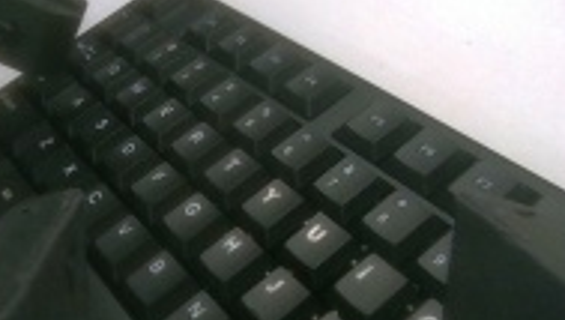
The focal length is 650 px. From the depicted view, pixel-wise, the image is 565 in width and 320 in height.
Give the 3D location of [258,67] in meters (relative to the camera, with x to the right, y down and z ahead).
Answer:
(-0.009, -0.031, 0.223)

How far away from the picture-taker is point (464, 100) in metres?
0.229

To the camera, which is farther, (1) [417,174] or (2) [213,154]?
(2) [213,154]

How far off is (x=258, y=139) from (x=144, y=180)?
0.122ft

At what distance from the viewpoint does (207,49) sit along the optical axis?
0.243m

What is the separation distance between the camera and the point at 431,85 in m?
0.237

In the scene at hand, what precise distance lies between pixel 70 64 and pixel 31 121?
3.3 centimetres

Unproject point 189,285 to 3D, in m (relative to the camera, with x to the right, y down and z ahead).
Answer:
(-0.025, 0.033, 0.170)

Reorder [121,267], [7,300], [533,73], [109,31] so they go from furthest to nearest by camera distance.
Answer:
1. [109,31]
2. [533,73]
3. [121,267]
4. [7,300]

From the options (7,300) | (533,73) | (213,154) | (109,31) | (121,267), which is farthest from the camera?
(109,31)

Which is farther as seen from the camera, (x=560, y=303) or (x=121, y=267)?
(x=121, y=267)

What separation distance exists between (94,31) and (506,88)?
0.528 feet

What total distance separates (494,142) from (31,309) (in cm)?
17.5

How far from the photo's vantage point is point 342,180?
183mm

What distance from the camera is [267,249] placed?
0.177 m

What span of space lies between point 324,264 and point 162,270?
1.73 inches

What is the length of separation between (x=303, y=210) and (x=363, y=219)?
0.017 m

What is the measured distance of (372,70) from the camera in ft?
0.814

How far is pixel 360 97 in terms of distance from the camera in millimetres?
209

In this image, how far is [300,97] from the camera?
20.9 centimetres

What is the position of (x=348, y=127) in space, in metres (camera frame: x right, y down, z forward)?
(0.019, -0.009, 0.196)

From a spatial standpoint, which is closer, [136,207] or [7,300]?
[7,300]

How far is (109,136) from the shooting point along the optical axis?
0.216 m
